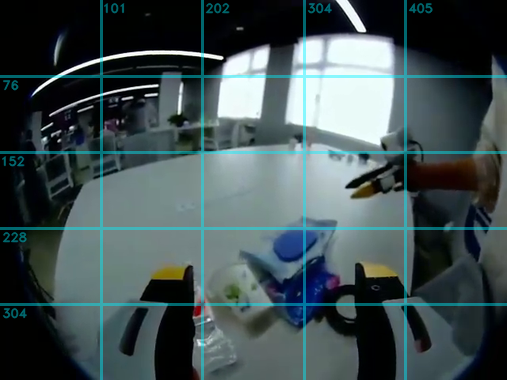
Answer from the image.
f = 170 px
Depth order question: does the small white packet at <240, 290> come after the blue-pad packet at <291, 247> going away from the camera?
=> no
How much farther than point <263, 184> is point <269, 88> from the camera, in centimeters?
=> about 215 centimetres
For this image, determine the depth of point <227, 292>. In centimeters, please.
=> about 19 centimetres
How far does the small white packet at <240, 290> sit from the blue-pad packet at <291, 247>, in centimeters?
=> about 15 centimetres
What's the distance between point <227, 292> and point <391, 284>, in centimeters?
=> about 19 centimetres
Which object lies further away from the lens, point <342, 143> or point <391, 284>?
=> point <342, 143>
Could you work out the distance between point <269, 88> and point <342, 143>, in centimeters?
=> about 178 centimetres
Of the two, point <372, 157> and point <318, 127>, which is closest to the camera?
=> point <372, 157>
